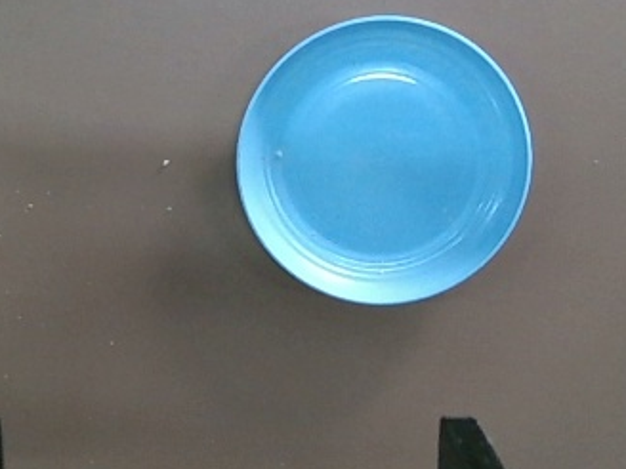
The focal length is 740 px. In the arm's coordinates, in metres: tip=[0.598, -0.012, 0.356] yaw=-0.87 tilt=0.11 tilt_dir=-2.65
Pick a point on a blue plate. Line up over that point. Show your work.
Blue plate: at (384, 140)
Where the gripper would land: (265, 145)
Error right in the picture ≈ 0.082 m
Error up in the picture ≈ 0.001 m
Picture right, in the arm's axes = (cos(yaw), sin(yaw)) = (cos(-0.87), sin(-0.87)) = (0.645, -0.764)
Picture up, in the arm's axes = (-sin(yaw), cos(yaw)) = (0.764, 0.645)
Move = error right × picture right + error up × picture up = 0.082 × (0.645, -0.764) + 0.001 × (0.764, 0.645) = (0.054, -0.062) m
New position = tip + move = (0.598, -0.012) + (0.054, -0.062) = (0.652, -0.074) m
Distance to move = √(0.054² + (-0.062)²) = 0.082 m
Lined up before moving (within 0.02 m)? 0.082 ≥ 0.02, so no
